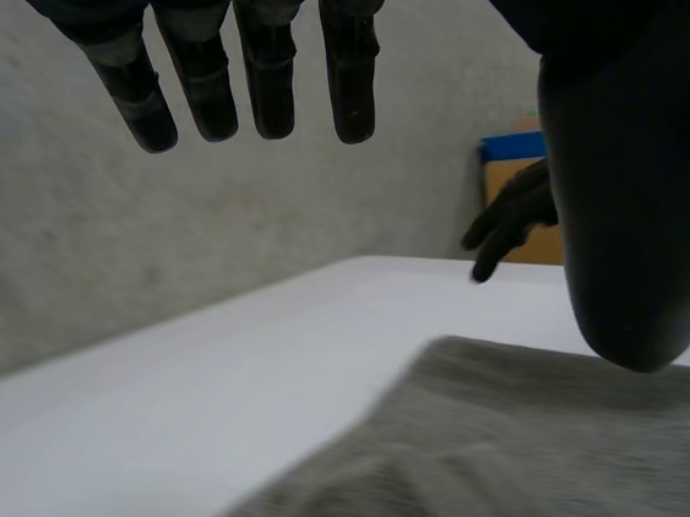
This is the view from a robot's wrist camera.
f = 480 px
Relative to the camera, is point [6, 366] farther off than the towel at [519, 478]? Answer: yes
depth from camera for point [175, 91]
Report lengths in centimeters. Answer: 71.2 cm
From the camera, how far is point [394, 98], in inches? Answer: 42.5 in
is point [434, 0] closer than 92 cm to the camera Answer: no
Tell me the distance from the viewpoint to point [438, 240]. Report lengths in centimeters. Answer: 124.6 cm
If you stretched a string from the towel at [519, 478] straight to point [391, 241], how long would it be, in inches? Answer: 33.7 in
